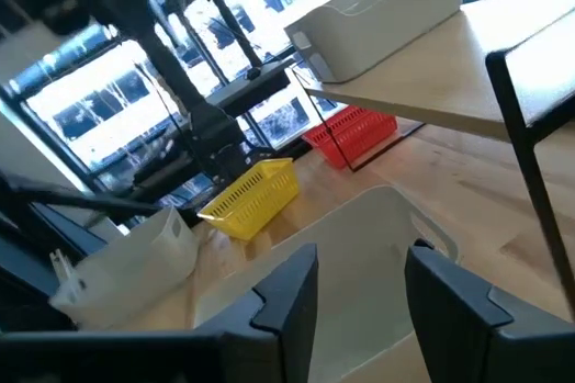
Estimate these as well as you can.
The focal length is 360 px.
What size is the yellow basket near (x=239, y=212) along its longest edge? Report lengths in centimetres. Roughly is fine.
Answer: Approximately 15 centimetres.
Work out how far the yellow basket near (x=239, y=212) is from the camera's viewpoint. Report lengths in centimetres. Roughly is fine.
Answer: Approximately 53 centimetres.
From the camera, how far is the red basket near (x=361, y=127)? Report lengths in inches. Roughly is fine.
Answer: Approximately 23 inches.
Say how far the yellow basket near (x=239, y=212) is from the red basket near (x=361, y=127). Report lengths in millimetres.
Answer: Approximately 236 millimetres.
